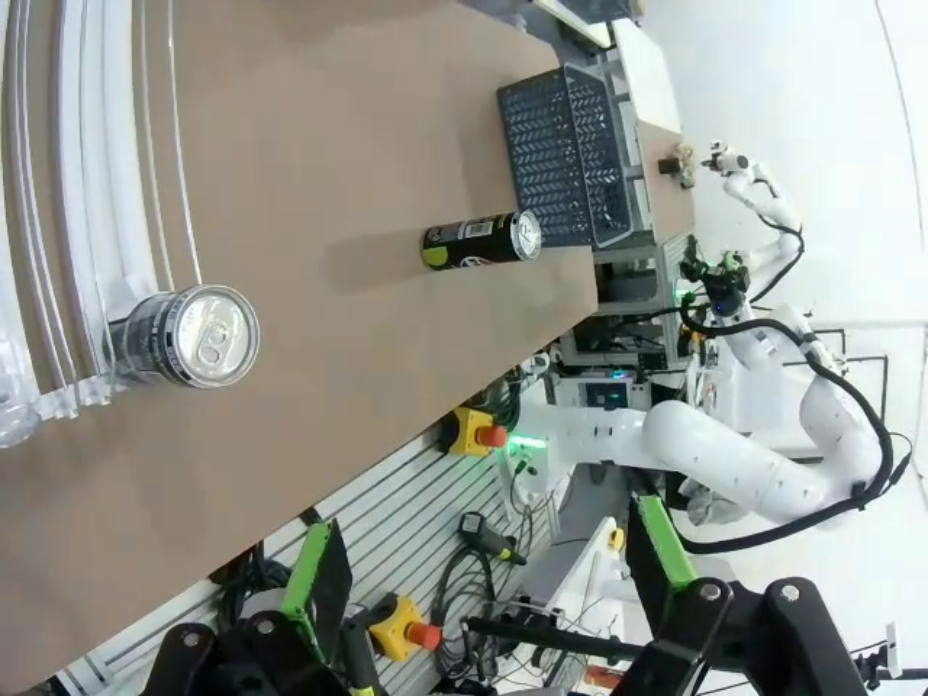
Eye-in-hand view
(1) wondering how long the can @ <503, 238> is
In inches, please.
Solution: 5.7
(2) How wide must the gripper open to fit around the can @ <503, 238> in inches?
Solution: 2.2
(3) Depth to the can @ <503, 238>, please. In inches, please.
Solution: 22.5
